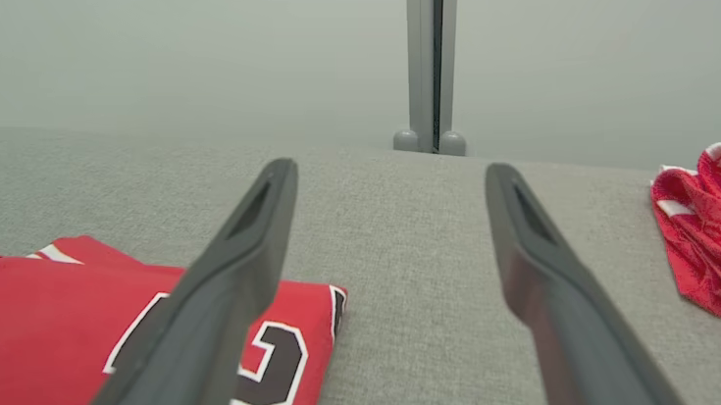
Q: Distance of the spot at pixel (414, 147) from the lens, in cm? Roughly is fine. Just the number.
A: 75
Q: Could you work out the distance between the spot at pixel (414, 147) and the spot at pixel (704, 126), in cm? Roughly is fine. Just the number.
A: 41
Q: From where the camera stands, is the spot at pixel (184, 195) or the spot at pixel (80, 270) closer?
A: spot at pixel (80, 270)
